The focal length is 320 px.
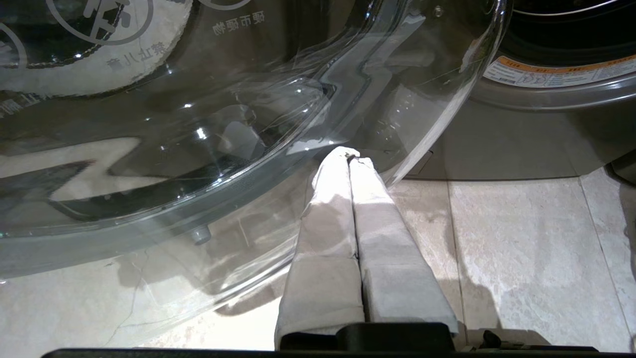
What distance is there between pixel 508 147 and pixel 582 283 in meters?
0.35

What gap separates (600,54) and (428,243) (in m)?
0.44

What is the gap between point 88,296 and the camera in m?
0.64

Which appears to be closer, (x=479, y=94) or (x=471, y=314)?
(x=479, y=94)

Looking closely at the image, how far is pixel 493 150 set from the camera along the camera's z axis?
63.4 cm

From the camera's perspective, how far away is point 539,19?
49.6 cm

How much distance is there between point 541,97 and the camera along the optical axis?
20.30 inches

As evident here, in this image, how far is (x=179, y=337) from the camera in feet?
2.02

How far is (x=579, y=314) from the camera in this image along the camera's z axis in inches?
25.98

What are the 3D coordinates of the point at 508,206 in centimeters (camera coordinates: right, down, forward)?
(45.0, 5.6, 75.8)

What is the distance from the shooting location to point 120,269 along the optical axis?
0.67 m

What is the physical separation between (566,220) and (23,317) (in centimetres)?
116.9

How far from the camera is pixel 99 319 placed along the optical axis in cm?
62.2

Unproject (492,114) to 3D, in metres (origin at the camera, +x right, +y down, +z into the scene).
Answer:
(0.288, -0.112, 0.531)

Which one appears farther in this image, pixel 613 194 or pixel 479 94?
pixel 613 194

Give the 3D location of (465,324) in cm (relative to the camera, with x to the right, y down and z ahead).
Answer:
(29.7, 28.6, 64.5)

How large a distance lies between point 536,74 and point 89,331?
0.91 m

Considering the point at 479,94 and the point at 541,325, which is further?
the point at 541,325

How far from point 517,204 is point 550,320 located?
255mm

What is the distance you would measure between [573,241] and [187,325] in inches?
33.62

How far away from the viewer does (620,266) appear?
70.3cm
